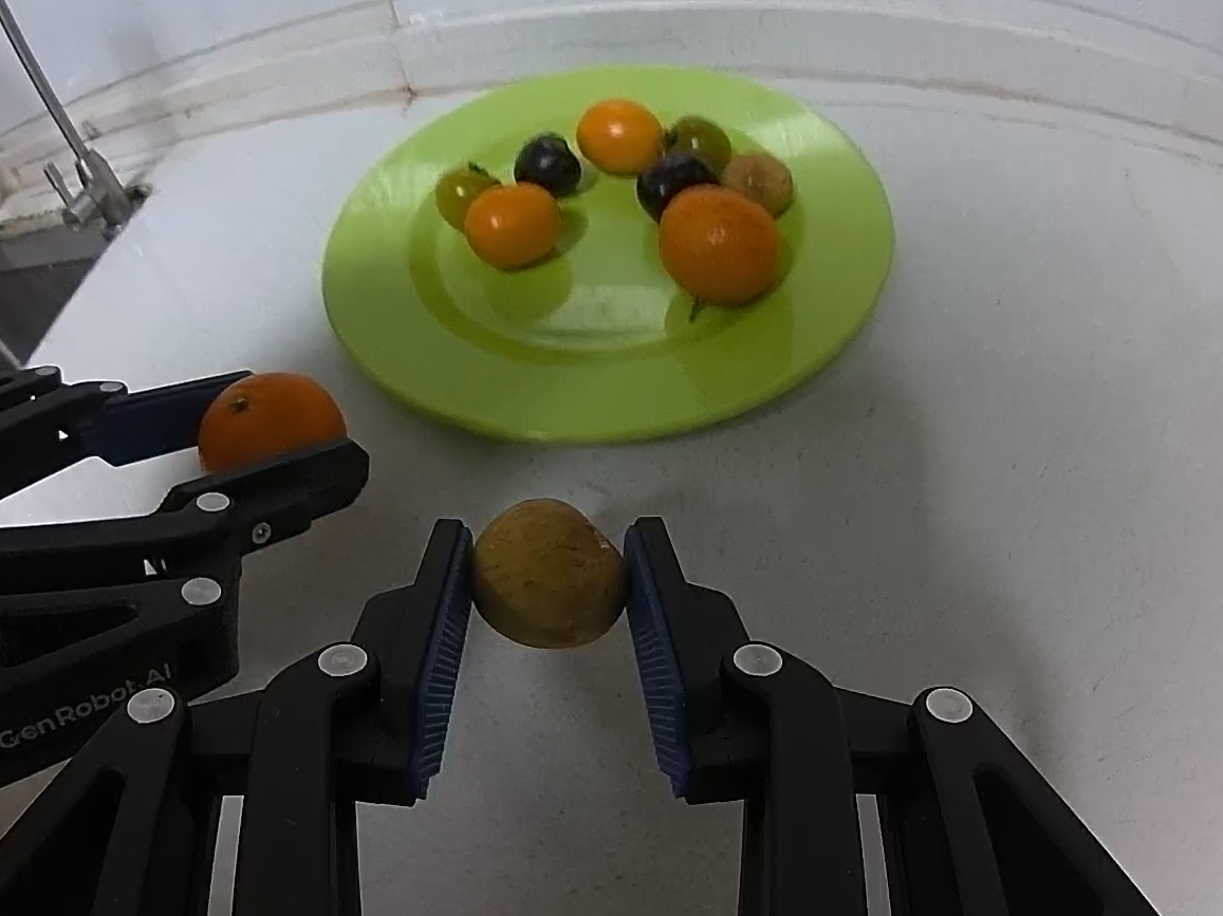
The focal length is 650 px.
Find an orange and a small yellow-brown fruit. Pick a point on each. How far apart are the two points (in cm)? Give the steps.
Orange: pixel (264, 415), depth ≈ 14.4 cm
Small yellow-brown fruit: pixel (547, 577), depth ≈ 10.2 cm
Difference across the image ≈ 7.1 cm
Depth difference = 14.4 - 10.2 = 4.2 cm
Total distance = √(difference across the image² + depth difference²) = √(7.1² + 4.2²) = 8.2 cm
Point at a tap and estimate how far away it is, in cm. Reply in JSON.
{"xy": [100, 195], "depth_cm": 36.5}
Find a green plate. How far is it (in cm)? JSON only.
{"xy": [588, 343], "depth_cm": 21.4}
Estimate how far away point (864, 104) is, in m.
0.295
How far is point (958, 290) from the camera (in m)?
0.207
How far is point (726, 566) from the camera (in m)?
0.163
